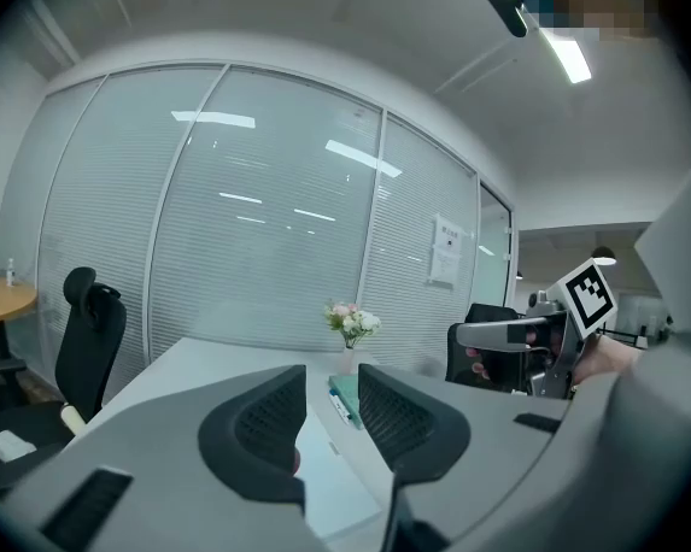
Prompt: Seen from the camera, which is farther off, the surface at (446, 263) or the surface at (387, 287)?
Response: The surface at (446, 263).

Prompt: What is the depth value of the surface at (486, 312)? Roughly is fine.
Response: Around 109 centimetres.

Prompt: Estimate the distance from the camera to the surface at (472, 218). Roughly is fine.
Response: Around 156 centimetres.

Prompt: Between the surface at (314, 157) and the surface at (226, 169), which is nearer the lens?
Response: The surface at (226, 169).

